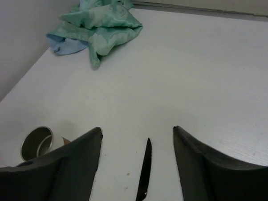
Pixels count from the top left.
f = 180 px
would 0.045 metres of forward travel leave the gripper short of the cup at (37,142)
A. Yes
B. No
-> A
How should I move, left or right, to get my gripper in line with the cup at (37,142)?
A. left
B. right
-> A
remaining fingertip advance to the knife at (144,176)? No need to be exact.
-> 0.04 metres.
